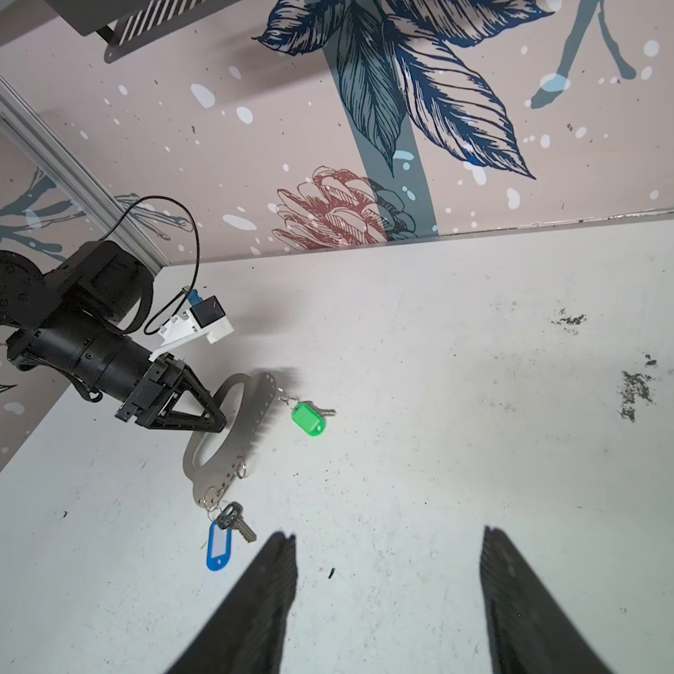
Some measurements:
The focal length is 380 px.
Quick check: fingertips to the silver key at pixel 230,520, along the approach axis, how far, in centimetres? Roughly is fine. 21 centimetres
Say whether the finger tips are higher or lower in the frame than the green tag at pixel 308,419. lower
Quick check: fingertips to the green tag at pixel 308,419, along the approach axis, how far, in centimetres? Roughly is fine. 27 centimetres
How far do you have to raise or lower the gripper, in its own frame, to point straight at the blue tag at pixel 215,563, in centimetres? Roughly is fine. down: 27 centimetres
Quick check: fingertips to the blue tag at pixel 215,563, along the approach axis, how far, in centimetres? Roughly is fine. 17 centimetres
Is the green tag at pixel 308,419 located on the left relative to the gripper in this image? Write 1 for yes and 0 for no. 1
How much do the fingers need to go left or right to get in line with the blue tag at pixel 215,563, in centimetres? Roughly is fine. left: 16 centimetres
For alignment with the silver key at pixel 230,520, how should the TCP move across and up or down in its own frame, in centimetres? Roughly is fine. left: 16 centimetres / down: 25 centimetres
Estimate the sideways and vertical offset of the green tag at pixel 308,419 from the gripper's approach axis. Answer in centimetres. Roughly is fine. left: 8 centimetres / down: 18 centimetres
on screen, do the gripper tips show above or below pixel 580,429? below
